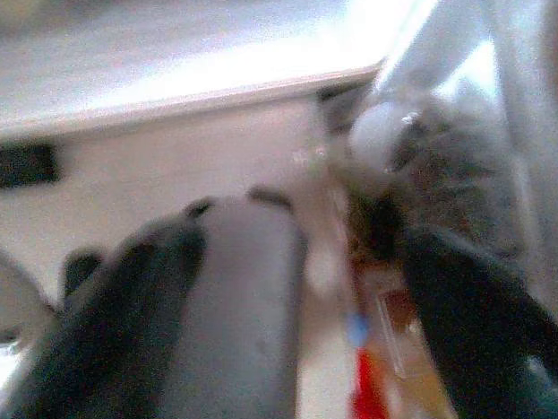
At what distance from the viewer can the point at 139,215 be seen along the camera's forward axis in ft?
1.852

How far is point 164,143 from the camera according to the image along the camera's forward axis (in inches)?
21.73

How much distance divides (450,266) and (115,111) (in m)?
0.513

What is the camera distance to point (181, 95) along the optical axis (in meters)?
0.480

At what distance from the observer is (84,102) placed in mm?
480

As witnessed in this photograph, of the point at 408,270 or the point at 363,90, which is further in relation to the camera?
the point at 363,90

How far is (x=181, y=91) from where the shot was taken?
1.579ft

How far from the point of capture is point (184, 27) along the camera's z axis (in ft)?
1.467

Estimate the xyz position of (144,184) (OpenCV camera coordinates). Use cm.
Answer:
(-20.8, -3.9, 56.1)

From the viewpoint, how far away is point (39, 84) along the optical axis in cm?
46.6

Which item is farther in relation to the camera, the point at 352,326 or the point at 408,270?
the point at 352,326

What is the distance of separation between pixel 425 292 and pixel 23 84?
1.850 feet

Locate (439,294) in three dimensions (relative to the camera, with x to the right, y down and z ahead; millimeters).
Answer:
(36, 19, 80)

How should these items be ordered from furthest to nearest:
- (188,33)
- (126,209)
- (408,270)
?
(126,209), (188,33), (408,270)

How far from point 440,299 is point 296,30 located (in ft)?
1.447

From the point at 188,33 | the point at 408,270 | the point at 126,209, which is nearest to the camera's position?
the point at 408,270

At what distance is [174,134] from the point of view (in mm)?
550

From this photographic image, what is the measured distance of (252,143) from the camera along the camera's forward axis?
1.797 feet

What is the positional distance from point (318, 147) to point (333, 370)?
34.2cm

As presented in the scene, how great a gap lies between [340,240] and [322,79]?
0.236 m

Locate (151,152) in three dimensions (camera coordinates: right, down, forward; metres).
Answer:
(-0.195, -0.088, 0.554)

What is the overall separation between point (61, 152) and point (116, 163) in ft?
0.285
